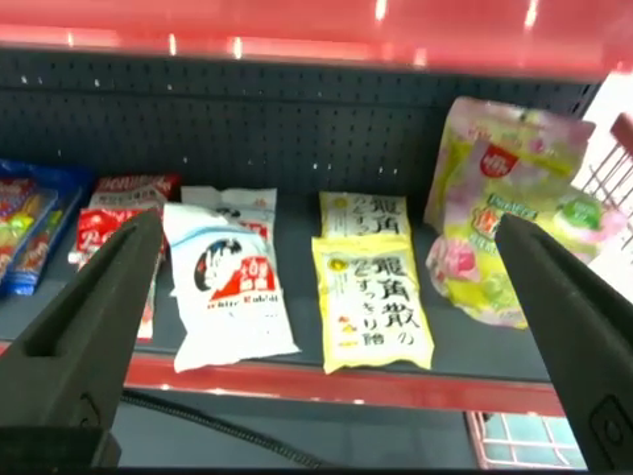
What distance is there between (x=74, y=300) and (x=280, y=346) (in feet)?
1.35

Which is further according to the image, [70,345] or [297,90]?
[297,90]

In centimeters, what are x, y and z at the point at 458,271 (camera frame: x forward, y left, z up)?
(53.8, -17.2, -4.1)

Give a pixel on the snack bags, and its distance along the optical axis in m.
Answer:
(373, 297), 0.536 m

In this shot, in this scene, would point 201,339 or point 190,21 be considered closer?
point 190,21

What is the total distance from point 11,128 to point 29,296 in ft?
0.82

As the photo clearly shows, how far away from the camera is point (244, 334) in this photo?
0.48m

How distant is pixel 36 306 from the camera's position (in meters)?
0.52

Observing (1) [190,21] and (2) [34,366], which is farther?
(1) [190,21]

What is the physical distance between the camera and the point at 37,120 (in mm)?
591

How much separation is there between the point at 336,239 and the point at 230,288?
0.17 m

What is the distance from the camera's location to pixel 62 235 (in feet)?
1.97

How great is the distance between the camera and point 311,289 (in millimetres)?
563

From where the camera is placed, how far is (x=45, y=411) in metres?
0.07

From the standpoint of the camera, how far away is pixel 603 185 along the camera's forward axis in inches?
21.10

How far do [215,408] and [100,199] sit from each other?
0.44m

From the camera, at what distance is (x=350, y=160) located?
63.2 cm

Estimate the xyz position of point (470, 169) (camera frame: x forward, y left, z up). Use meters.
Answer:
(0.506, -0.175, 0.077)
